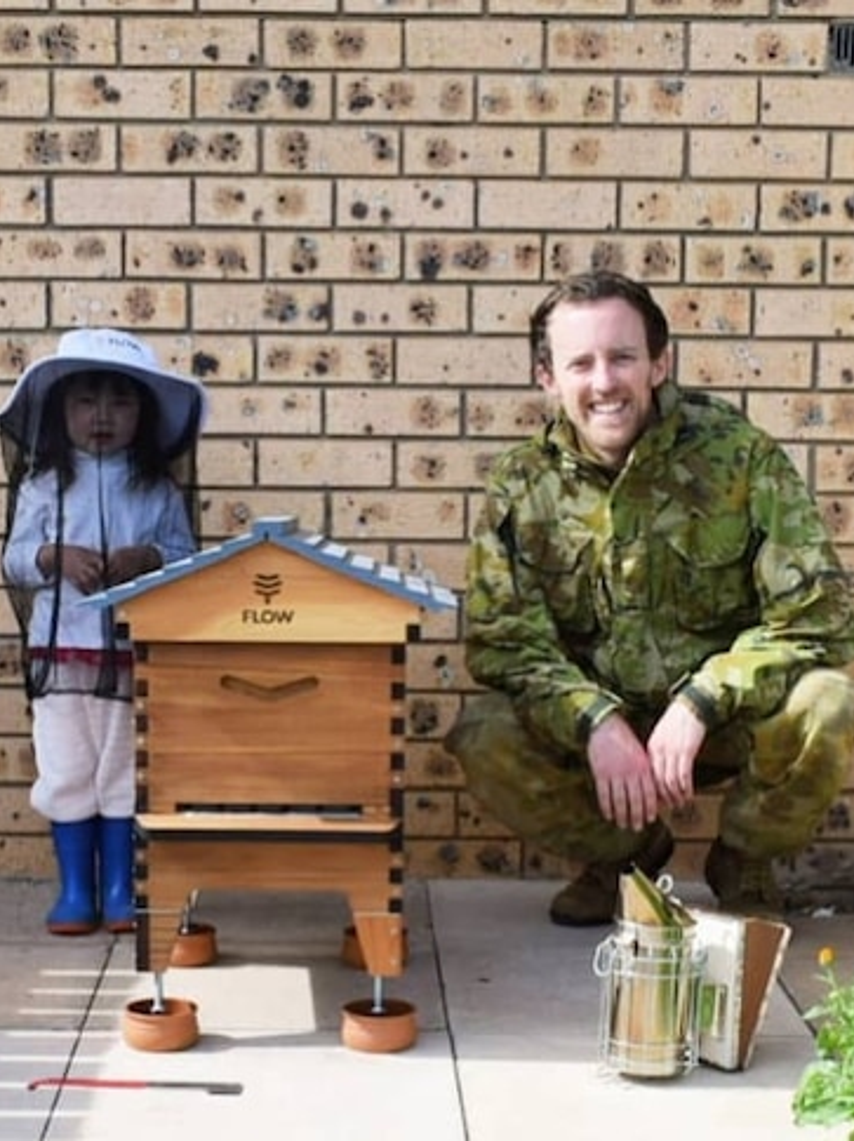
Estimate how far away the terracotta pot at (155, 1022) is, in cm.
387.1
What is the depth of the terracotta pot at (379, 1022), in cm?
387.3
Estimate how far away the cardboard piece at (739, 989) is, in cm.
375.4
